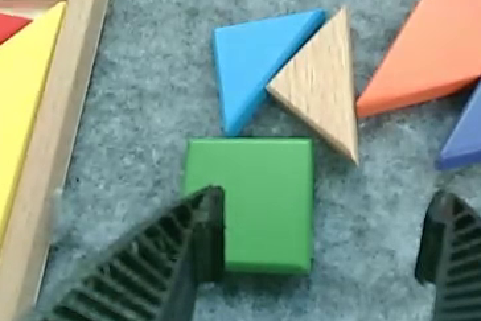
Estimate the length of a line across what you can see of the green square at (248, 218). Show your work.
Physical span ≈ 3.4 cm
Edge pixels: (248, 139), (248, 271)
Span in pixels = 271 − 139 = 132 px
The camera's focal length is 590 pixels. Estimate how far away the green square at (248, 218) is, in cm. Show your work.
Depth = focal length × physical span / span in pixels = 590 × 3.4 / 132 = 15.2 cm
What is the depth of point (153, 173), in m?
0.173
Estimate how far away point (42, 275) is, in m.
0.167
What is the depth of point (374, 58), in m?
0.173
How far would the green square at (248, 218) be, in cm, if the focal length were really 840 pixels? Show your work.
Depth = focal length × physical span / span in pixels = 840 × 3.4 / 132 = 21.6 cm
